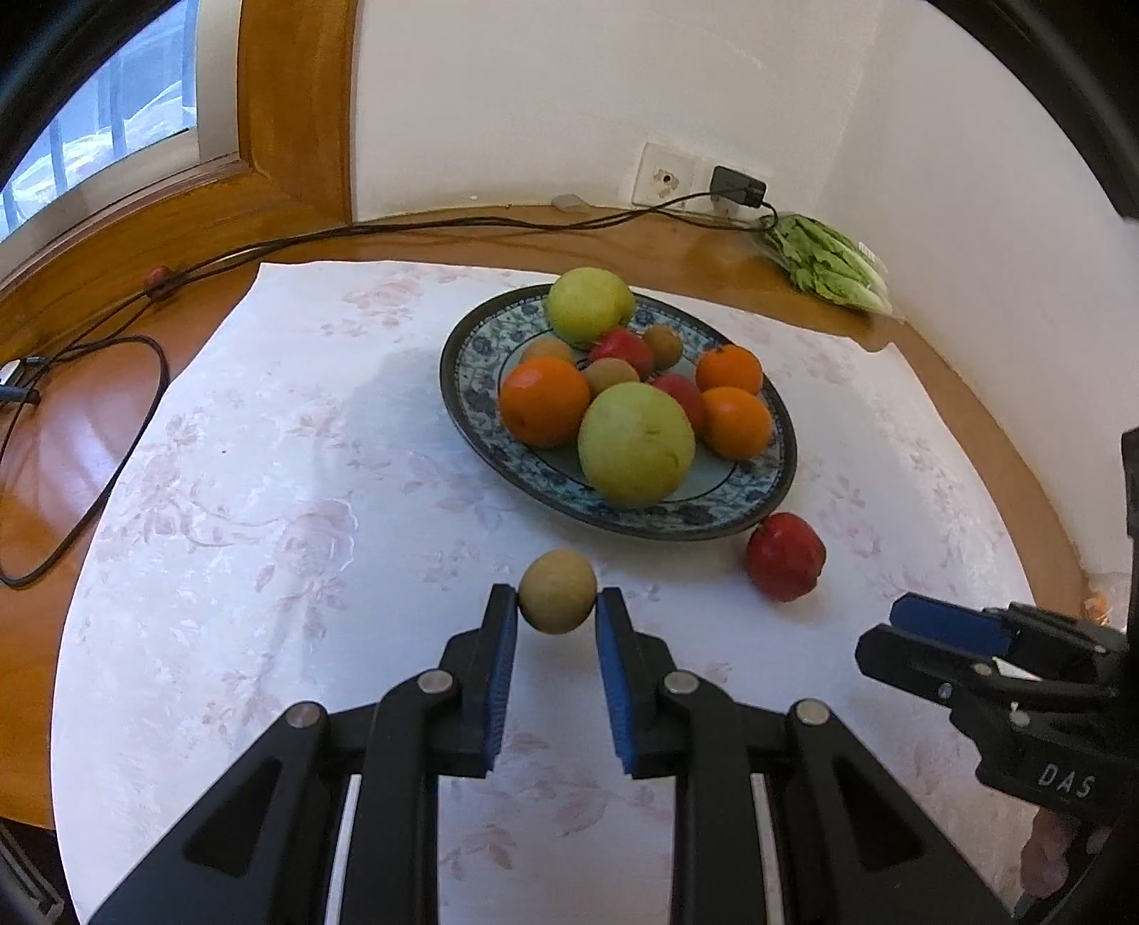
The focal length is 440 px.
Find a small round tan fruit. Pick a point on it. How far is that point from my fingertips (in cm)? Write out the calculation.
Where the fingertips would meet: pixel (553, 600), depth ~ 13.1 cm
Small round tan fruit: pixel (557, 589), depth ~ 11.5 cm
Forward = object depth - fingertip depth = 11.5 - 13.1 = -1.6 cm
Right of the fingertips ~ 0.1 cm
Down from the fingertips ~ -0.7 cm
Distance = sqrt(forward**2 + right**2 + down**2) = sqrt((-1.6)**2 + 0.1**2 + (-0.7)**2) = 1.7 cm
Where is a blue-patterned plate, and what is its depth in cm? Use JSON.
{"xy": [467, 399], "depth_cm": 17.9}
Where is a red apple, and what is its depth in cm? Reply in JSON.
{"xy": [785, 557], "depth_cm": 14.5}
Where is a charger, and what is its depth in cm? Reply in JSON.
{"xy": [737, 187], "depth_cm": 42.6}
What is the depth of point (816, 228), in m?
0.41
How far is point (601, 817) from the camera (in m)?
0.10
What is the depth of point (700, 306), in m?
0.31
